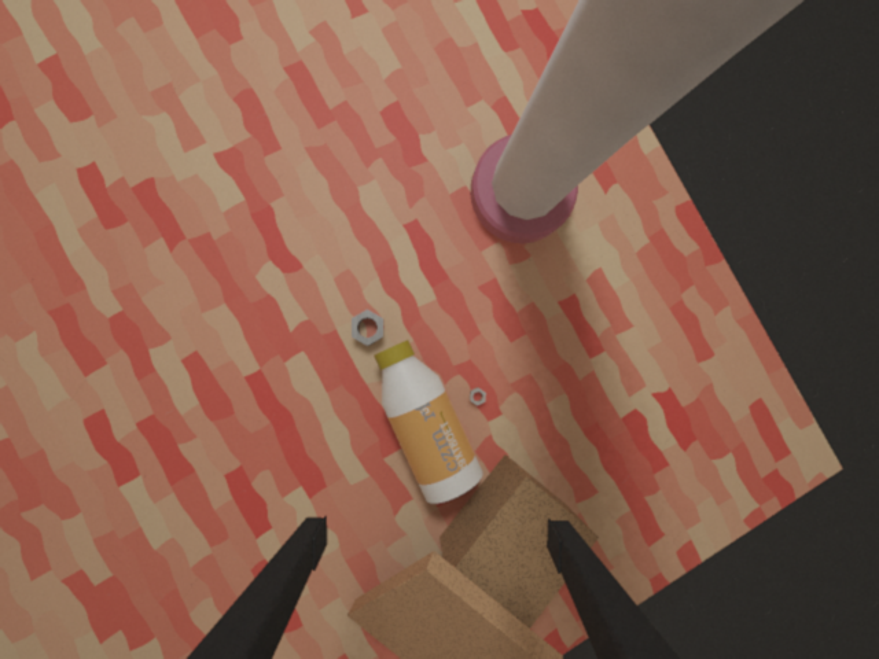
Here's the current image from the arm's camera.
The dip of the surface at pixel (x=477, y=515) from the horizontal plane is 90 degrees.
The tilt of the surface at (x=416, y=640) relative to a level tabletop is 38 degrees.
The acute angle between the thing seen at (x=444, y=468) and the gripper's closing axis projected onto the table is 64 degrees.
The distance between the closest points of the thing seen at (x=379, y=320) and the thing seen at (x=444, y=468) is 1.0 centimetres.
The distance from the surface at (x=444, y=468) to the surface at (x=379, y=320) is 12.6 centimetres.
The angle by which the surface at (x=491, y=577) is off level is 0 degrees.
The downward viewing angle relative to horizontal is 85 degrees.
